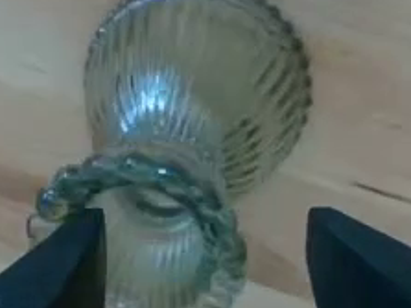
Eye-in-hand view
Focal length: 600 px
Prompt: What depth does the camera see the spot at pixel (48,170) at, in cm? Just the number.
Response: 20.7

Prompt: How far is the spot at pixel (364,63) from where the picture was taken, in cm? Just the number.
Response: 17.8

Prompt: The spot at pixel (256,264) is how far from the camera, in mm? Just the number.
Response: 213

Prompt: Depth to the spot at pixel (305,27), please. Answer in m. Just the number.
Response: 0.175

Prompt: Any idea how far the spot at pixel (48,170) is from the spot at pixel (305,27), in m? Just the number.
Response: 0.099

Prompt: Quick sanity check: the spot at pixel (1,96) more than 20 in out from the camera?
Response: No

